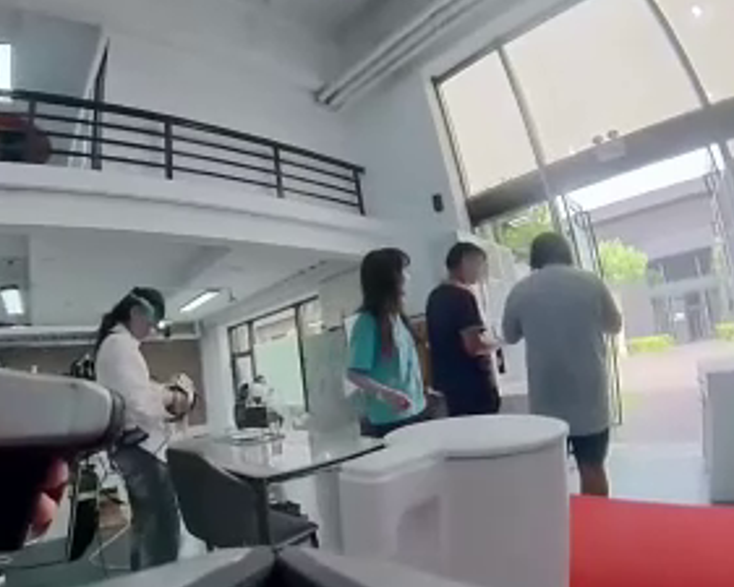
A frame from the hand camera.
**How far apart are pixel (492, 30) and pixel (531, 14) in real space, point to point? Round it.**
40 centimeters

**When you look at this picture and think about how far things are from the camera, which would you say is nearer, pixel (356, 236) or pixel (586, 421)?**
Pixel (586, 421)

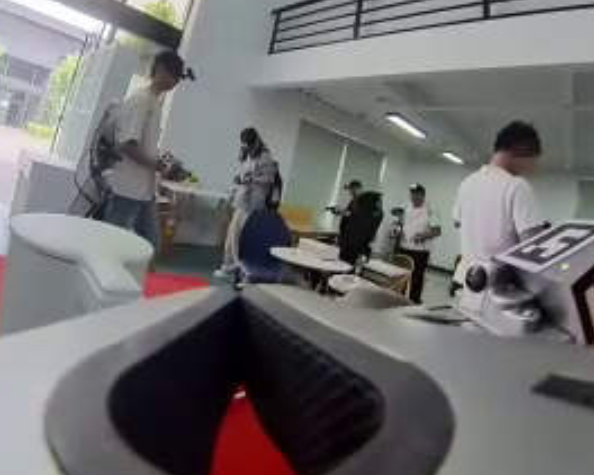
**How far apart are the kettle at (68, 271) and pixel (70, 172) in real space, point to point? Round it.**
233 centimeters

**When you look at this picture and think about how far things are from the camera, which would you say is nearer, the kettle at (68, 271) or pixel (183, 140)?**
The kettle at (68, 271)

